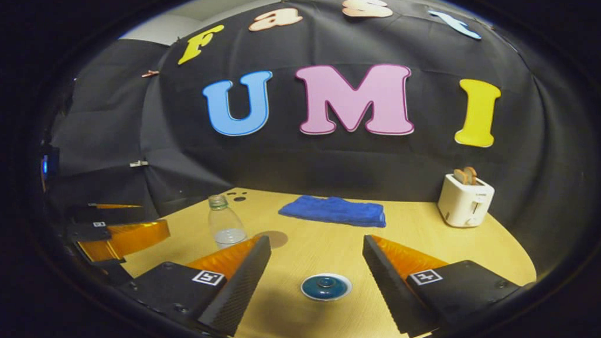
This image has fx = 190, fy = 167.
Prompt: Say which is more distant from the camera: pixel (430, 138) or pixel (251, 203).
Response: Pixel (251, 203)

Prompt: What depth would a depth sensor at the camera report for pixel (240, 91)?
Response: About 26.9in

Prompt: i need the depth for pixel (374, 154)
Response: About 24.6in

